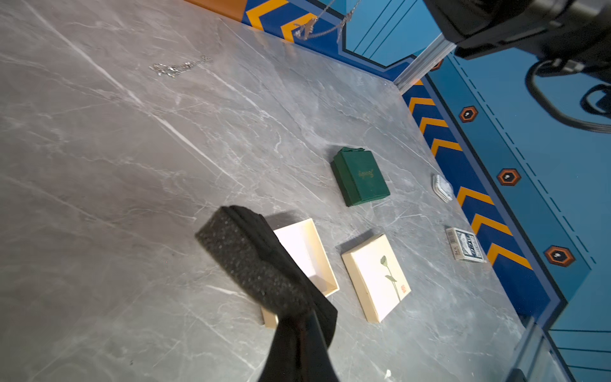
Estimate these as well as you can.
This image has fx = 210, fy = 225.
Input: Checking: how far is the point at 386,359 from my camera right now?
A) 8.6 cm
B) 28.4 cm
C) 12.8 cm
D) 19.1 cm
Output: B
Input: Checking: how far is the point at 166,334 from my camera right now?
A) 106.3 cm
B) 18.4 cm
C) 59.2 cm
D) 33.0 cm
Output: B
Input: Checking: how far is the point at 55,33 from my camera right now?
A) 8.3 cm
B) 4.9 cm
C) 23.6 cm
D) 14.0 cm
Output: C
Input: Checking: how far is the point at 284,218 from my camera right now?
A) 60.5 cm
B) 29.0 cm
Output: B
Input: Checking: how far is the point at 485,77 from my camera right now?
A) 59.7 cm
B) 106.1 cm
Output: A
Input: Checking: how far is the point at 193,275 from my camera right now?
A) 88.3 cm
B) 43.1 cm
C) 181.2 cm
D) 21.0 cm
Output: D
